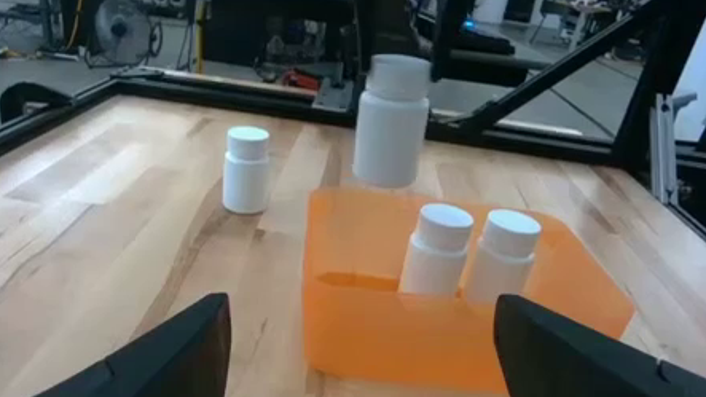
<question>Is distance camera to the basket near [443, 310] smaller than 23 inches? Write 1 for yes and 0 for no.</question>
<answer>1</answer>
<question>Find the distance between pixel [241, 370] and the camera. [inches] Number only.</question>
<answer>11.2</answer>
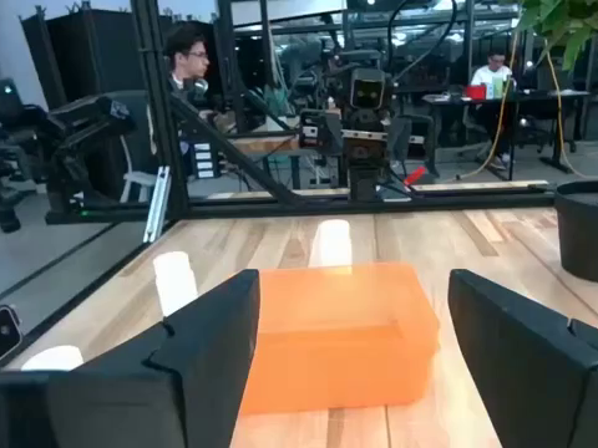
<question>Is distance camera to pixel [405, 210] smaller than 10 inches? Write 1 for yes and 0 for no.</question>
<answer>0</answer>
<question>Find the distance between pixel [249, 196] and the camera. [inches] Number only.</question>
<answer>35.3</answer>
